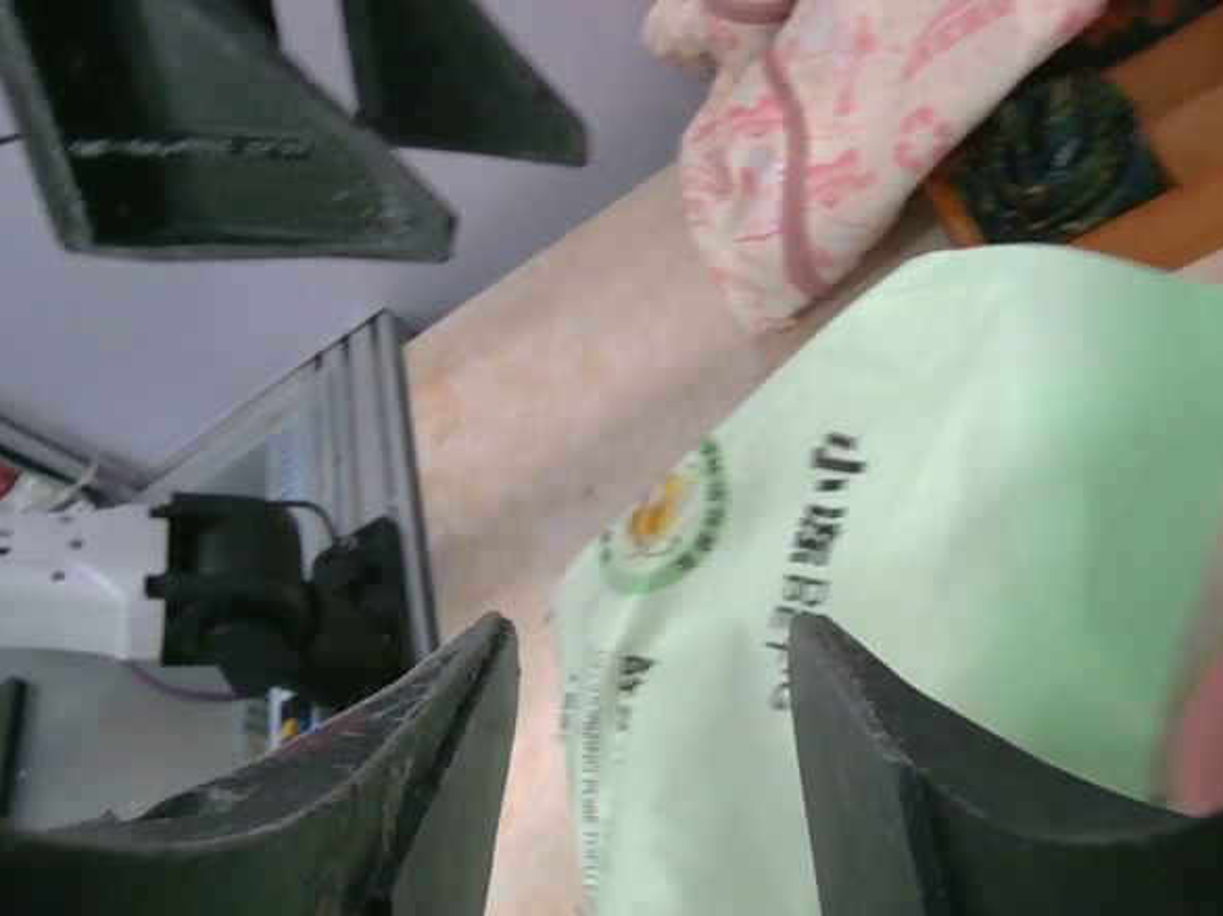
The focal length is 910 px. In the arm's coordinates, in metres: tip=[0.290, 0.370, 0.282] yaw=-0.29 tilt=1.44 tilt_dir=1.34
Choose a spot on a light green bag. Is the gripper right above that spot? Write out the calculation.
Light green bag: pixel (956, 489)
Spot straight below the gripper: (961, 882)
Error right in the image: about 0.045 m
Error up in the image: about 0.044 m
Image right, in the arm's axes = (cos(yaw), sin(yaw)) = (cos(-0.29), sin(-0.29)) = (0.958, -0.286)
Image up, in the arm's axes = (-sin(yaw), cos(yaw)) = (0.286, 0.958)
Move = error right * image right + error up * image up = 0.045 * (0.958, -0.286) + 0.044 * (0.286, 0.958) = (0.056, 0.029) m
Target = tip + move = (0.290, 0.370) + (0.056, 0.029) = (0.346, 0.399) m
Length of the move = sqrt(0.056^2 + 0.029^2) = 0.063 m
Lined up (within 0.02 m)? 0.063 >= 0.02, so no
